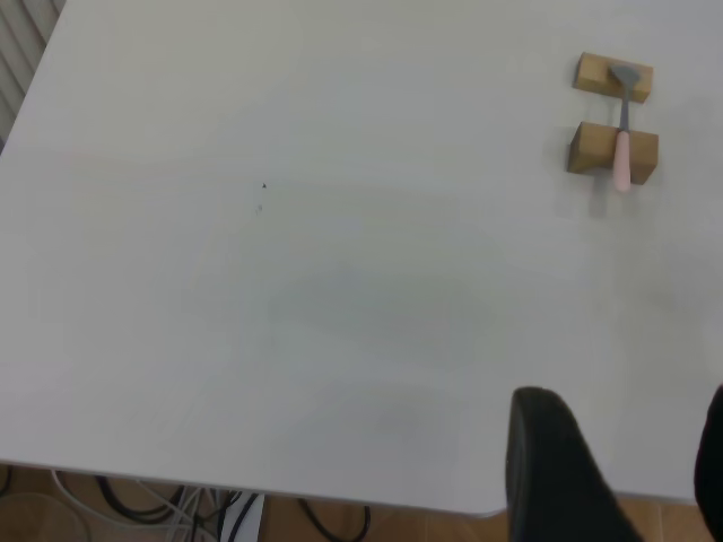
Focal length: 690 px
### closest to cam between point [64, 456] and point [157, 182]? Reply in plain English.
Should be point [64, 456].

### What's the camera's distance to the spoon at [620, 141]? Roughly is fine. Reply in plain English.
It's roughly 53 centimeters from the lens.

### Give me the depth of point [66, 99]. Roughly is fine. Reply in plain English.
Close to 58 centimeters.

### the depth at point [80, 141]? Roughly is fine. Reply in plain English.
About 56 centimeters from the camera.

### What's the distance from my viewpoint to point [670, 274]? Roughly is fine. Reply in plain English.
I'd estimate 52 centimeters.

